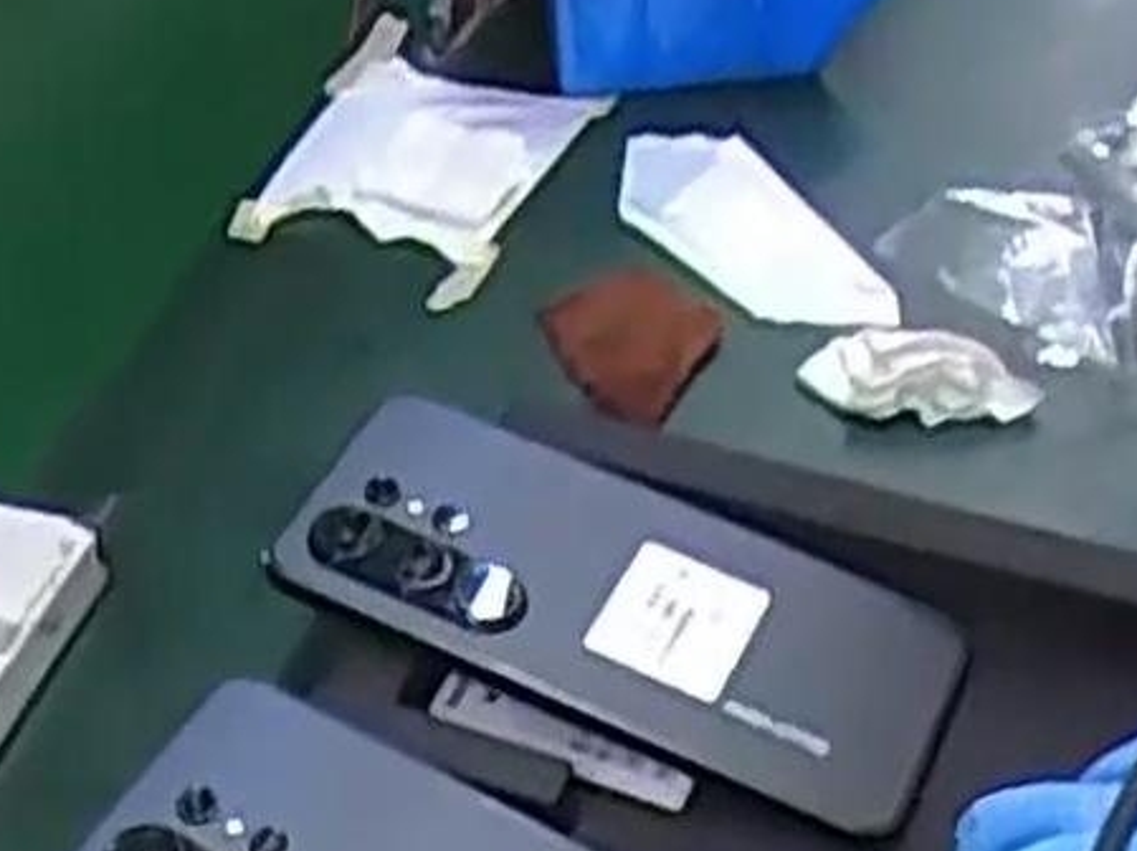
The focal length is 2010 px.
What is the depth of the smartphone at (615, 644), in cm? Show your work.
Edge pixels: (324, 480), (938, 741)
Actual size across the line of sight ~ 17.2 cm
Size in pixels = sqrt((938 - 324)**2 + (741 - 480)**2) = 667 px
Distance from the camera = focal length * actual size / size in pixels = 2010 * 17.2 / 667 = 51.8 cm
